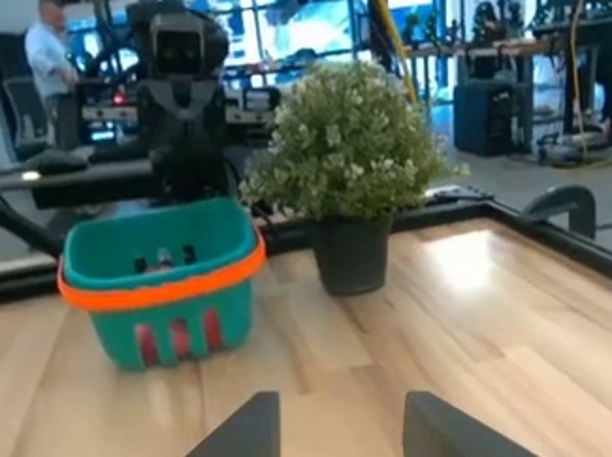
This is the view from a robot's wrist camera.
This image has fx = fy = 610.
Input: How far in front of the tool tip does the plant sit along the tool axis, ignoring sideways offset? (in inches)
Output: Estimated 16.9 in.
